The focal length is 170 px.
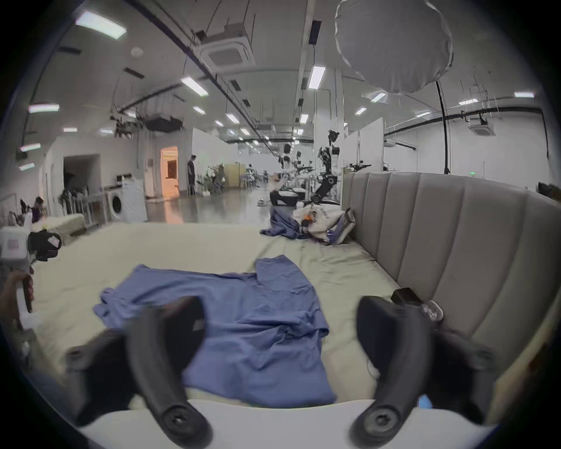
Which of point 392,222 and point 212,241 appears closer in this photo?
point 392,222

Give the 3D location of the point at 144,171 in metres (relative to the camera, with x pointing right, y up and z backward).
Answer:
(-6.028, 2.354, -5.509)

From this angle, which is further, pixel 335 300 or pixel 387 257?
pixel 387 257

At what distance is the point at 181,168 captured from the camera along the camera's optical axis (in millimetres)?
6075

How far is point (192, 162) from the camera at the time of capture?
585.6cm

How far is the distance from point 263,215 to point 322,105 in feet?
16.118

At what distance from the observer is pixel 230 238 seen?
0.818 m

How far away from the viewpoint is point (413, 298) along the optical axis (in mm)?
318

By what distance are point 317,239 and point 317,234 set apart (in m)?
0.026

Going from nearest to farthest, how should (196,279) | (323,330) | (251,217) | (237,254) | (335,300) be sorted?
(323,330)
(335,300)
(196,279)
(237,254)
(251,217)

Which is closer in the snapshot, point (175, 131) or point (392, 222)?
point (392, 222)

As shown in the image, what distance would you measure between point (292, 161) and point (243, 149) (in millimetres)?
4186

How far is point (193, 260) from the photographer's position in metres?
0.578

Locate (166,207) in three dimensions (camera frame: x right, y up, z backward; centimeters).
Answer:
(-342.7, 50.9, -424.3)

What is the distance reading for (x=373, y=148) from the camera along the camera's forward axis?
2261mm

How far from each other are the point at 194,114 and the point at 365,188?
325.01 inches

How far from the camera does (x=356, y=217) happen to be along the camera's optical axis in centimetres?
76.7

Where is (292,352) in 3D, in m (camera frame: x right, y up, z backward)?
(0.023, -0.241, -0.253)

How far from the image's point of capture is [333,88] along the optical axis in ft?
15.298

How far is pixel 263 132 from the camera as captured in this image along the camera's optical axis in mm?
7126

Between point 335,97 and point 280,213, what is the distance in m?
6.361

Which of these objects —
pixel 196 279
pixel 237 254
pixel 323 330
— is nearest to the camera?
pixel 323 330

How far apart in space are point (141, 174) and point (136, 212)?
5110 mm
